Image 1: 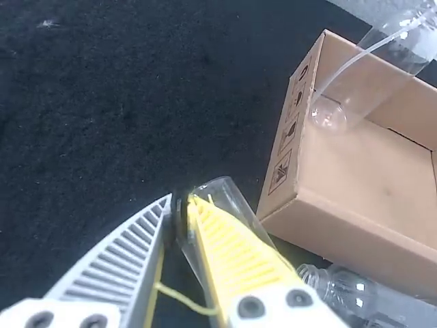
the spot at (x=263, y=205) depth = 20cm.
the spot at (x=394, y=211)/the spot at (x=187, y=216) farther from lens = The spot at (x=394, y=211).
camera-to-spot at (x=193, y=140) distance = 22cm.
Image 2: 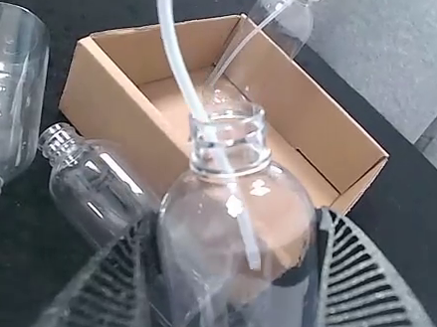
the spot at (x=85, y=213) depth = 21cm.
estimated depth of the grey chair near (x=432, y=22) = 45cm.
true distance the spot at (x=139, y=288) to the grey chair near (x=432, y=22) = 46cm.
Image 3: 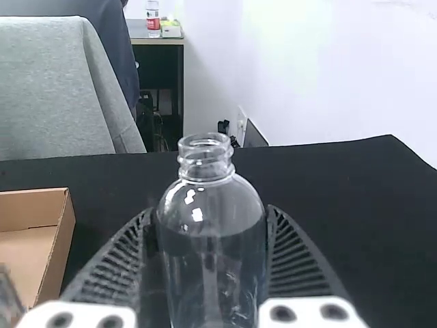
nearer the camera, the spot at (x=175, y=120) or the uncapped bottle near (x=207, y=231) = The uncapped bottle near (x=207, y=231).
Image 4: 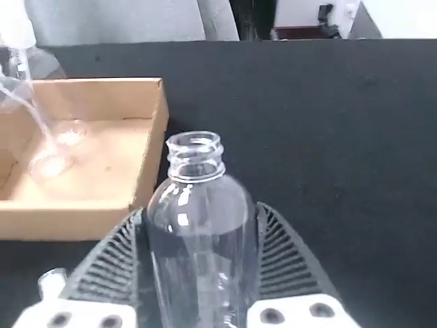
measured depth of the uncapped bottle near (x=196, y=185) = 11cm.
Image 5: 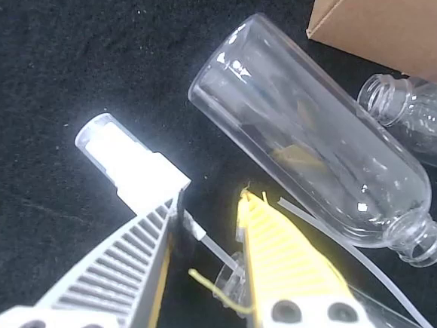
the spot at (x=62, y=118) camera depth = 14cm.
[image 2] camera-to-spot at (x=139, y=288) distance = 11cm.
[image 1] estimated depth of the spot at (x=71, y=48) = 23cm.
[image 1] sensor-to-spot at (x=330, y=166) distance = 25cm.
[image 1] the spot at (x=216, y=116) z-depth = 24cm.
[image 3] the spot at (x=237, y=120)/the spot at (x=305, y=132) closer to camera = The spot at (x=305, y=132).
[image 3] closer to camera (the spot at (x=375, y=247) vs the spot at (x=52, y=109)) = The spot at (x=375, y=247).
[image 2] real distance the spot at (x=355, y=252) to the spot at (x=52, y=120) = 20cm.
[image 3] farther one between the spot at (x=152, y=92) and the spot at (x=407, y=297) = The spot at (x=152, y=92).
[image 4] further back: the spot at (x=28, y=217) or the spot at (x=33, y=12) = The spot at (x=33, y=12).
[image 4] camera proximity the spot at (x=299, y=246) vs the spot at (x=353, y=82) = The spot at (x=299, y=246).
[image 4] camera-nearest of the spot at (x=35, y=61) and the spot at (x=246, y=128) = The spot at (x=35, y=61).
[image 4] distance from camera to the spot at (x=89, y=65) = 40cm.
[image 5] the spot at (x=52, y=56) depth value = 15cm.
